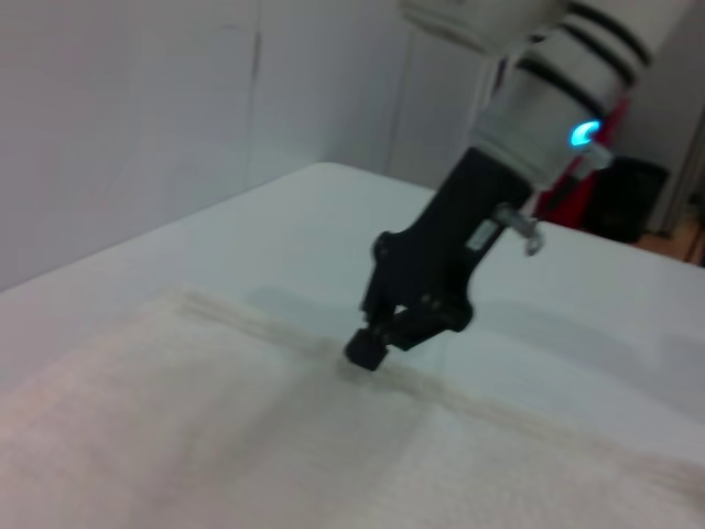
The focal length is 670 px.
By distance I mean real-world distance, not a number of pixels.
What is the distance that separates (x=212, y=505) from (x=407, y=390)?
0.481 feet

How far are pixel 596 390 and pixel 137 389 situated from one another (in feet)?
0.963

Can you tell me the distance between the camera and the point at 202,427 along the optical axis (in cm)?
36.0

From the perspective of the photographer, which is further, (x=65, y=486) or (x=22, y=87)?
(x=22, y=87)

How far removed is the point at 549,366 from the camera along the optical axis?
0.470 metres

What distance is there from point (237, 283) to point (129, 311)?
3.47 inches

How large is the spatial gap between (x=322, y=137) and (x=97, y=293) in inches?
16.15

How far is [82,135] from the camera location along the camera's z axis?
1.587ft

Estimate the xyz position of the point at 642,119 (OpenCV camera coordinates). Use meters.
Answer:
(1.246, -0.620, 2.838)

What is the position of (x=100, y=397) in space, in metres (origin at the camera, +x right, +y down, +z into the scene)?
(-0.134, 0.071, 0.371)

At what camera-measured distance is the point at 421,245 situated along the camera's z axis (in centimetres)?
38.2

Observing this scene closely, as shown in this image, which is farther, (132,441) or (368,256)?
(368,256)

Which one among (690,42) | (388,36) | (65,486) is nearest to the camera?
(65,486)

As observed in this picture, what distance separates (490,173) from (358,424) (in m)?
0.158

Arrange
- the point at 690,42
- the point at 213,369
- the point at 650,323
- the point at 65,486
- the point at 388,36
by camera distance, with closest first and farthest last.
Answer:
the point at 65,486 < the point at 213,369 < the point at 650,323 < the point at 388,36 < the point at 690,42

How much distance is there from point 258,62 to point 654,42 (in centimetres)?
39.8

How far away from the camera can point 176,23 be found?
53.1cm

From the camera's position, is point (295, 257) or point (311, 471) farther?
point (295, 257)

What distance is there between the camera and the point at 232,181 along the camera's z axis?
0.673 m

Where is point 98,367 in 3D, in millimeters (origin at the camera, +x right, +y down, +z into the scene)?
(-143, 58, 393)

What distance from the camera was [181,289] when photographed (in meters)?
0.484

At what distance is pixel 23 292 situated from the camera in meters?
0.464

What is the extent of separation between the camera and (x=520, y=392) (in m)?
0.435
